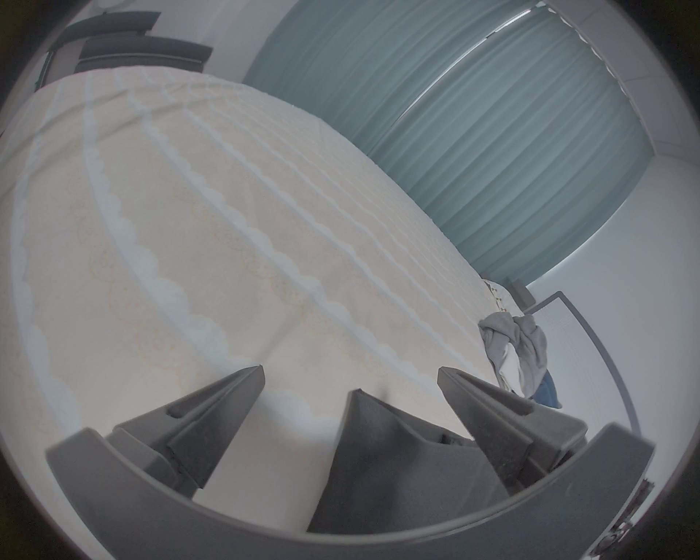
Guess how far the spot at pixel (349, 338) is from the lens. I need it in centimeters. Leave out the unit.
13.7
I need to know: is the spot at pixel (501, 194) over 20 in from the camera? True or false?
true
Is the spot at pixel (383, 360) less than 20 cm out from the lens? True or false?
true
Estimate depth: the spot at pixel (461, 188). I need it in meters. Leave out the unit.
1.155
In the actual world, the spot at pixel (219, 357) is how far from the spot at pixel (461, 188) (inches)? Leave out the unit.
60.9
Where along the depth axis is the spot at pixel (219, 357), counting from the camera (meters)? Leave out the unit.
0.077
